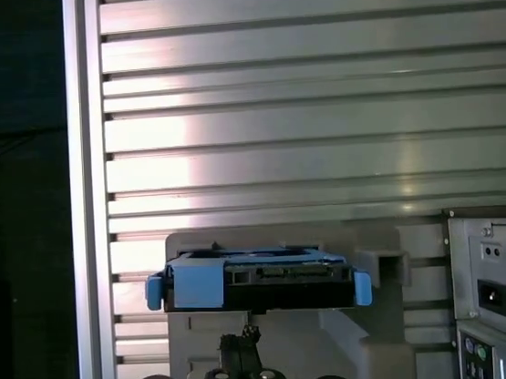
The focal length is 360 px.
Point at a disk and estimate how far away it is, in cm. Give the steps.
Location: (258, 279)
Edge pixels: (146, 283), (370, 278)
Size in the image = sqrt((370 - 146)**2 + (283 - 278)**2) = 224 px
Physical size ~ 11.3 cm
Depth = focal length * physical size / size in the image = 360 * 11.3 / 224 = 18.2 cm
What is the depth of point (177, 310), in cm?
18.9
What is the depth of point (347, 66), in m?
0.34
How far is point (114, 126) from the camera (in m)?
0.36
